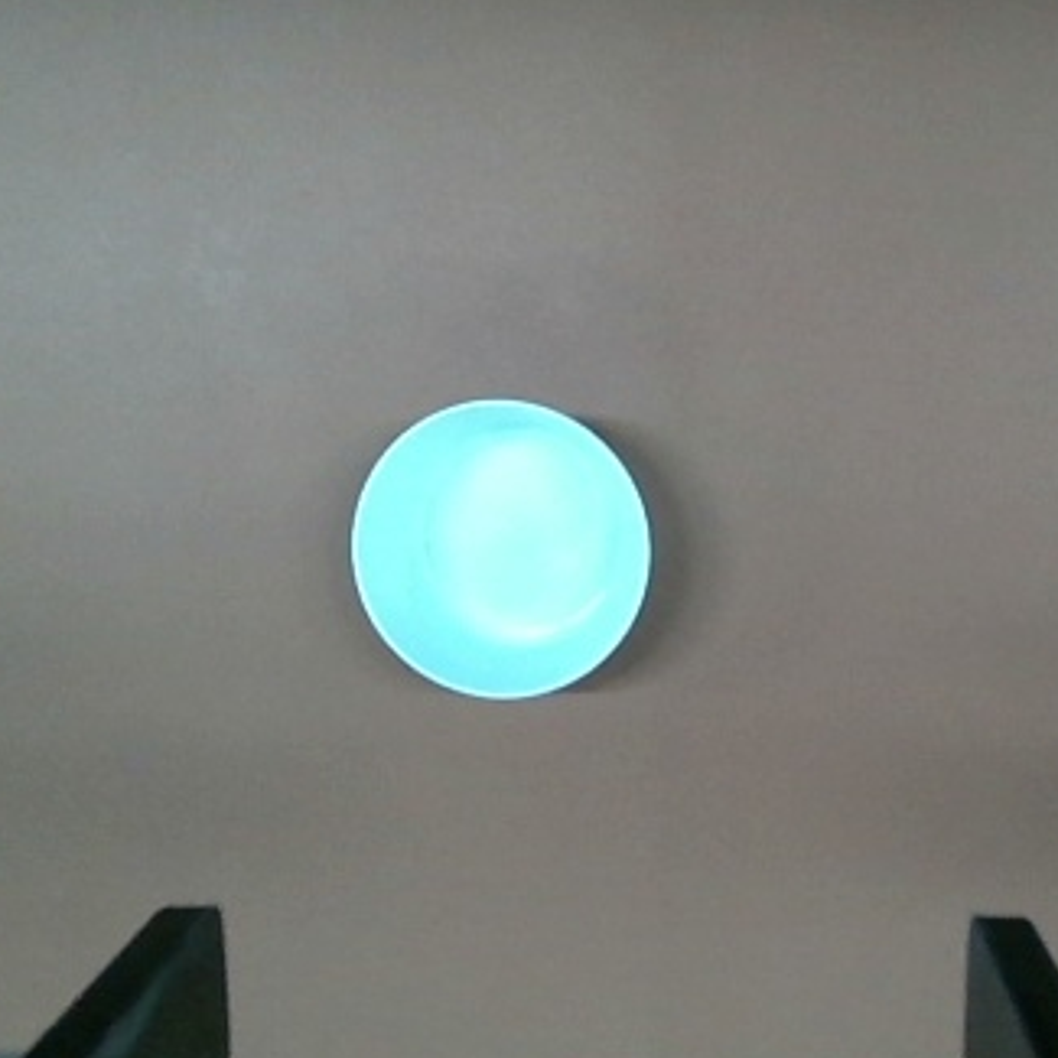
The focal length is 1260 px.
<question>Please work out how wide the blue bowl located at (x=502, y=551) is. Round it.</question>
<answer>12 centimetres</answer>
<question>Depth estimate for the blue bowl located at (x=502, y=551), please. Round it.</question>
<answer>54 centimetres</answer>
